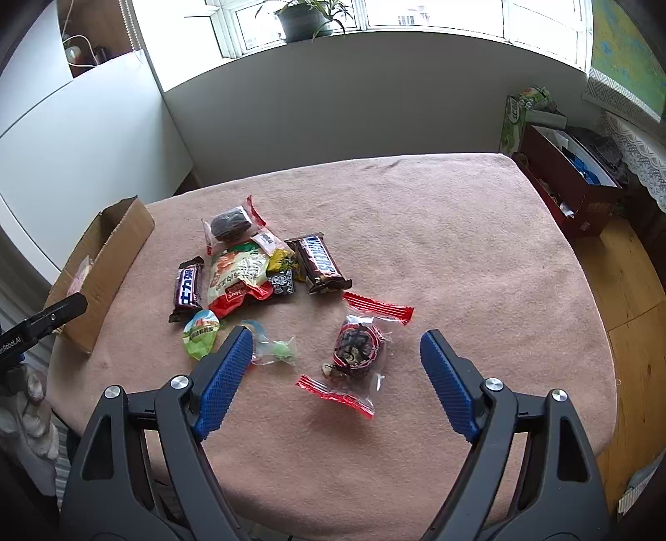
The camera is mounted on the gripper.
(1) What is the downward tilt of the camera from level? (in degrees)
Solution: 52°
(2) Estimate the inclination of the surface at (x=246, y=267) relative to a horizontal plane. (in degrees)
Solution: 24°
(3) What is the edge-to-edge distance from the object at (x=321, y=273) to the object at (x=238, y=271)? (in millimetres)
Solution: 30 mm
